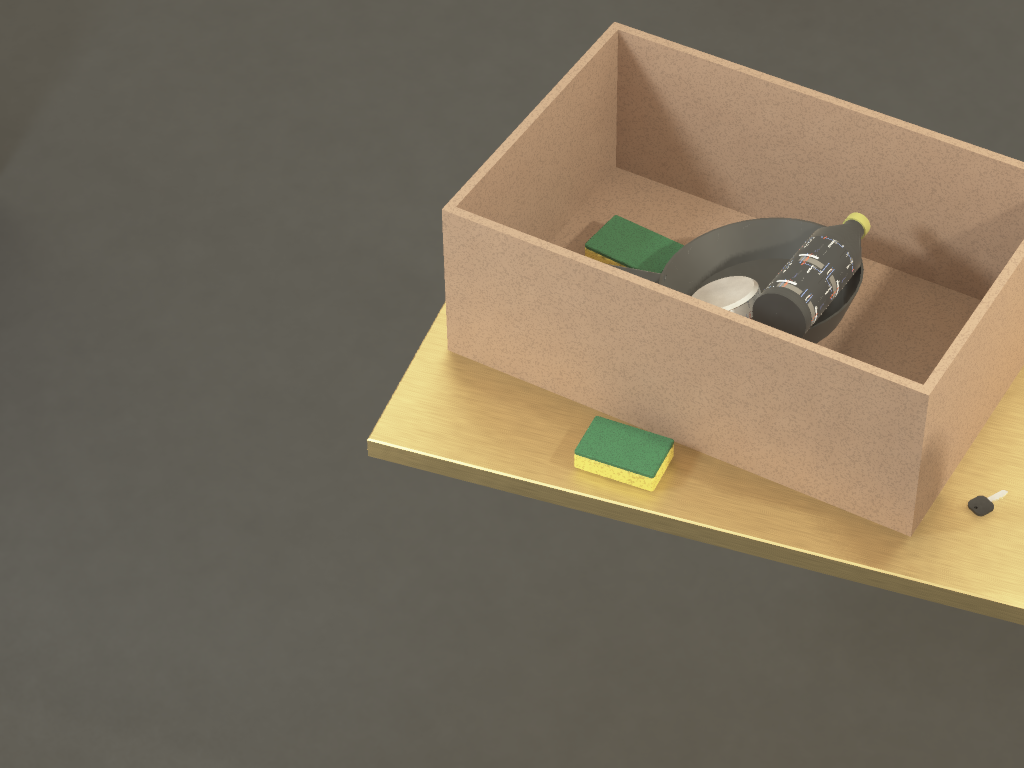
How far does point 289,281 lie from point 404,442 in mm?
1185

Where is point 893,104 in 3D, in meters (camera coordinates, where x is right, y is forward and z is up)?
(0.633, 4.613, 0.464)

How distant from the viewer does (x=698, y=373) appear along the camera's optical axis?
3082 millimetres

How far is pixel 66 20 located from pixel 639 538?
1.549m

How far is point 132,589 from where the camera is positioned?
3875mm

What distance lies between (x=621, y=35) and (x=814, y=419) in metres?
0.607

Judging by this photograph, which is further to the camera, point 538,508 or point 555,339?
point 538,508

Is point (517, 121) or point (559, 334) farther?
point (517, 121)

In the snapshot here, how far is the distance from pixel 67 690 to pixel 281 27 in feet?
4.841

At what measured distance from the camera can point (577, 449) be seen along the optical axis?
313.1 cm

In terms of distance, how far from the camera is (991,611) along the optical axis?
3.014 meters

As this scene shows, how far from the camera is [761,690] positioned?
3.730 meters

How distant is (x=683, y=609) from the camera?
3.834m

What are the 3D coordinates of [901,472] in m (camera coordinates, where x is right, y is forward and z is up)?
(0.422, 3.010, -0.096)

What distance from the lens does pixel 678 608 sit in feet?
12.584

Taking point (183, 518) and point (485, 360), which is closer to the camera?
point (485, 360)

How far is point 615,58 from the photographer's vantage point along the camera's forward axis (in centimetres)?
339.3
